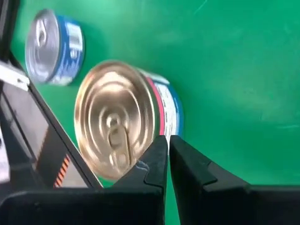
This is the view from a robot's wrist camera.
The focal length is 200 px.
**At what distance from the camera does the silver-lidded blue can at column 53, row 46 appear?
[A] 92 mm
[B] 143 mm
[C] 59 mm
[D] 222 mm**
D

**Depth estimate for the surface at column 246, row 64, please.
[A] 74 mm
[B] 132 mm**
B

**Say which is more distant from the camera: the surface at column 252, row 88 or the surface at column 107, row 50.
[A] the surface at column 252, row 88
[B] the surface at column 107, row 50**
B

